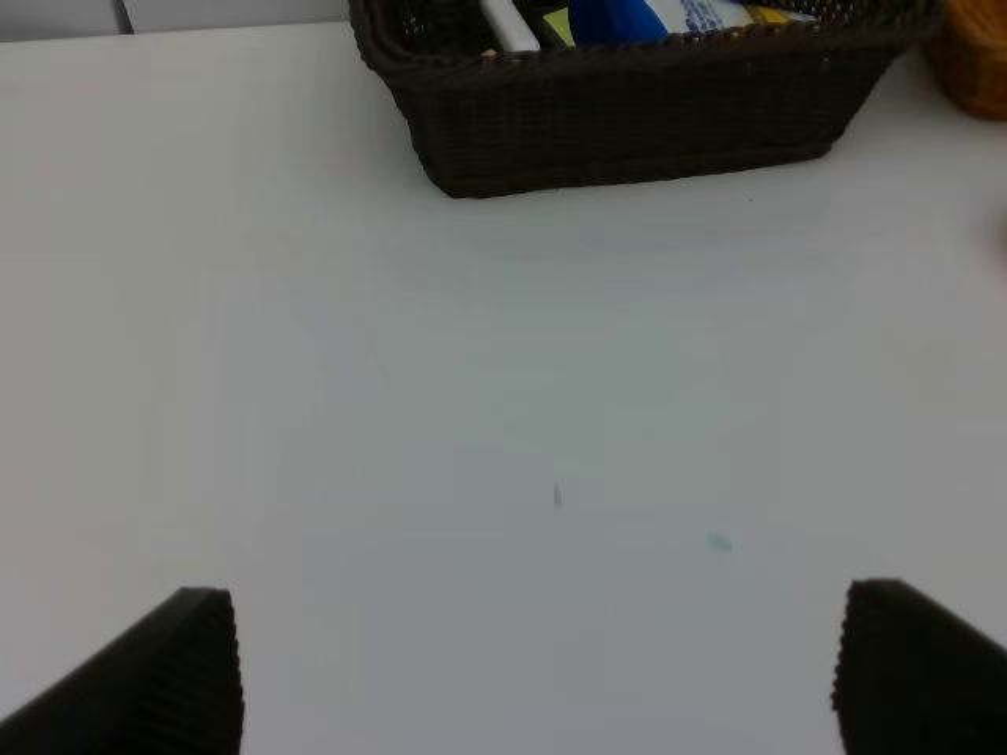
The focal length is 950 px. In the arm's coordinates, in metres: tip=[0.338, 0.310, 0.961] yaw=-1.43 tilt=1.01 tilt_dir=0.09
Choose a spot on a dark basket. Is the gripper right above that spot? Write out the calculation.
Dark basket: pixel (746, 98)
Where the gripper would land: below the image
Error right in the image ≈ 0.138 m
Error up in the image ≈ 0.364 m
Image right, in the arm's axes = (cos(yaw), sin(yaw)) = (cos(-1.43), sin(-1.43)) = (0.140, -0.990)
Image up, in the arm's axes = (-sin(yaw), cos(yaw)) = (0.990, 0.140)
Move = error right × image right + error up × image up = 0.138 × (0.140, -0.990) + 0.364 × (0.990, 0.140) = (0.380, -0.086) m
New position = tip + move = (0.338, 0.310) + (0.380, -0.086) = (0.718, 0.224) m
Distance to move = √(0.380² + (-0.086)²) = 0.390 m
Lined up (within 0.02 m)? 0.390 ≥ 0.02, so no
